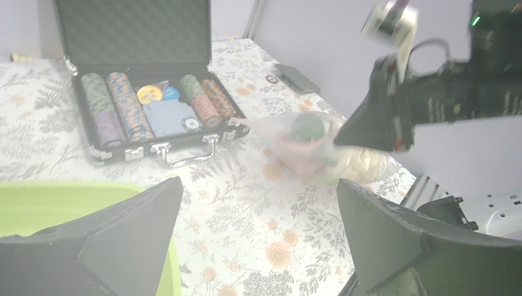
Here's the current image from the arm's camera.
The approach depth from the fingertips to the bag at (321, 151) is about 0.180 m.
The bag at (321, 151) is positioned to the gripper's right.
